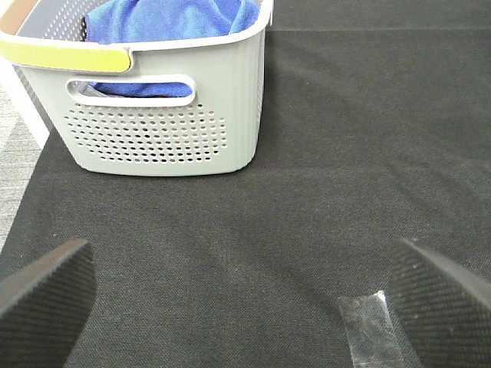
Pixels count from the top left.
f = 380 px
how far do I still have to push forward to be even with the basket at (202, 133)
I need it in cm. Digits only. 30.5
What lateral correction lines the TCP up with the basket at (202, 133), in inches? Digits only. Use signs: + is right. -1.7
